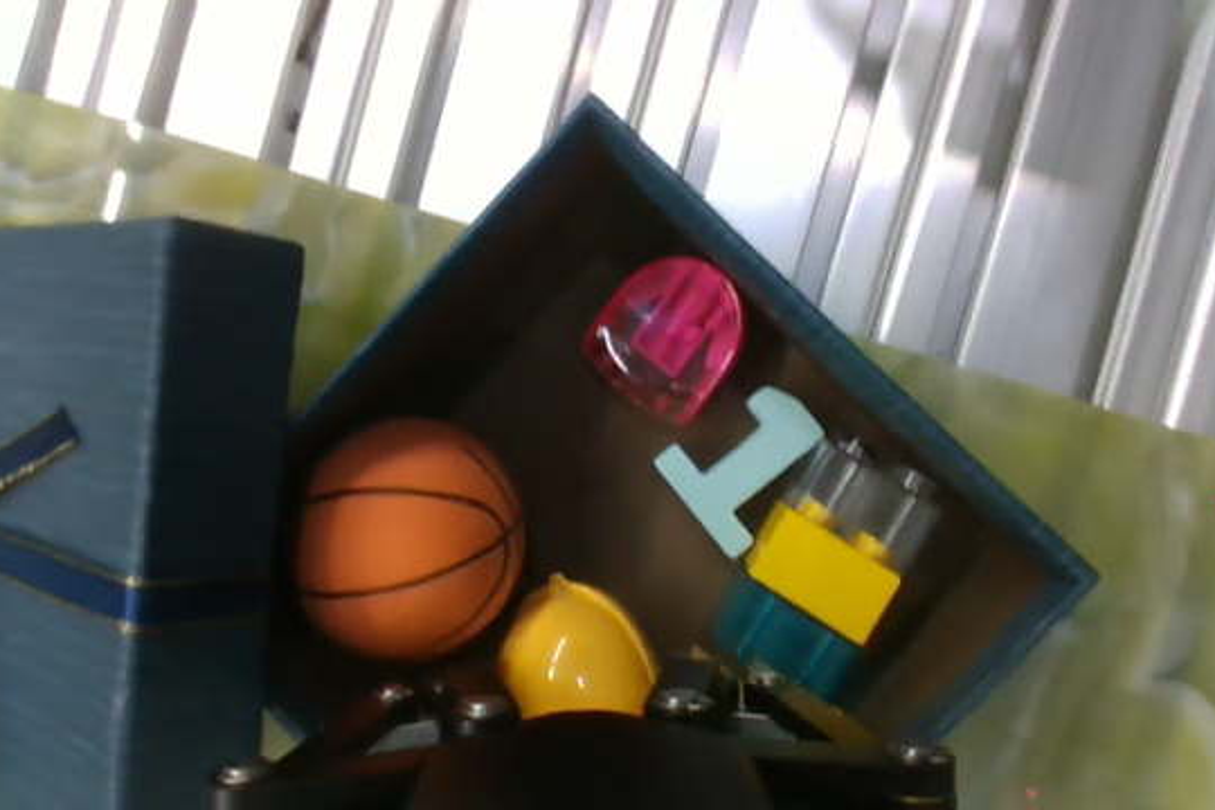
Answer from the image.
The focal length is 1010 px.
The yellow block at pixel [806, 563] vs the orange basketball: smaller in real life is the yellow block.
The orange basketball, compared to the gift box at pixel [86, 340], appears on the right side in the image.
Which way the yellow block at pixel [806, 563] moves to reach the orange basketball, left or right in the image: left.
